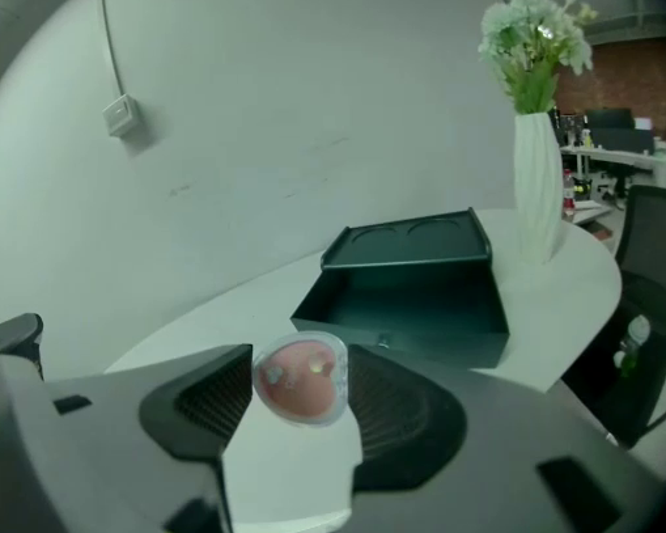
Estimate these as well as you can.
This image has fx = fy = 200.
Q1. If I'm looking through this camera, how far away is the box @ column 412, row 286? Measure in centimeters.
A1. 30 centimetres

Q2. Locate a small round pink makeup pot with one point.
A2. column 302, row 380

